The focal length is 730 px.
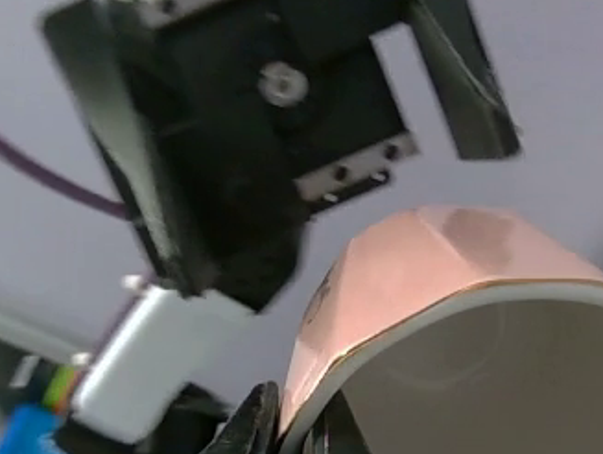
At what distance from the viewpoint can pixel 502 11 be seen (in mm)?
664

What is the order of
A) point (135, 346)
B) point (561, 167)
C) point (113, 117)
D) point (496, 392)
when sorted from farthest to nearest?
point (561, 167) → point (135, 346) → point (113, 117) → point (496, 392)

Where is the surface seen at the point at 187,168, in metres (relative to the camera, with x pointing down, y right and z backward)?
(-0.020, -0.041, -0.268)

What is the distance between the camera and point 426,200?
29.85 inches

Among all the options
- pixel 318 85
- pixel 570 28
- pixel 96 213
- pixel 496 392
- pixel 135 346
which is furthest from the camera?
pixel 96 213

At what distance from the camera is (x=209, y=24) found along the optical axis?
0.896 ft

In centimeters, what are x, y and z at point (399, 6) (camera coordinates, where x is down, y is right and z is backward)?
(-7.5, 3.4, -25.8)

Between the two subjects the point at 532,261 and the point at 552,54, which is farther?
the point at 552,54

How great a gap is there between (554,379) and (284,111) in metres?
0.144

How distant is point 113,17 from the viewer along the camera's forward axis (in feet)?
0.831

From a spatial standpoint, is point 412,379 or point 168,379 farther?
point 168,379

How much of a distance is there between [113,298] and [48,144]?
18.6 centimetres

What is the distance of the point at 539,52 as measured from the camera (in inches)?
26.67

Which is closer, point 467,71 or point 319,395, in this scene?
point 319,395

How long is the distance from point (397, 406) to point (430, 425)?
1.0cm

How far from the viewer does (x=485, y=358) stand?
19.4 centimetres

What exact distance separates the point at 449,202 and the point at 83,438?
43.6 cm

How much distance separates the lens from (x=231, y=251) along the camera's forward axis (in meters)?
0.271

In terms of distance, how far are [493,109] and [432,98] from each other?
0.529m

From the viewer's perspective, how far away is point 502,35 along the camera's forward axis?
0.673 metres

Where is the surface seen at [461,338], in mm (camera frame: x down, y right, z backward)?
(31, 44, -196)

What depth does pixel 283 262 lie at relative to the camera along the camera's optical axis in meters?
0.384

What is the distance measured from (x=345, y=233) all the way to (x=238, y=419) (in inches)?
26.33
